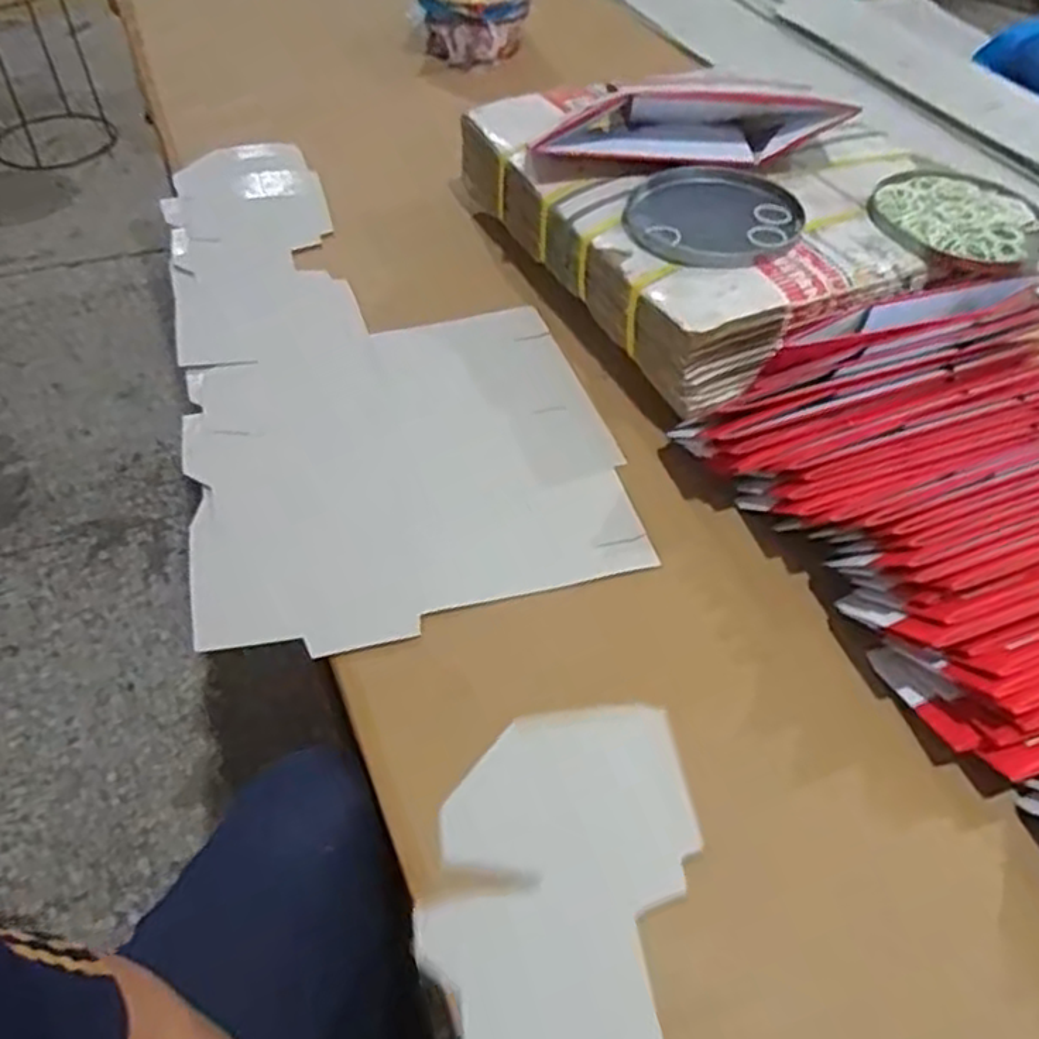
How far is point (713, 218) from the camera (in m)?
0.84
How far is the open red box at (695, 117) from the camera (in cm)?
92.7
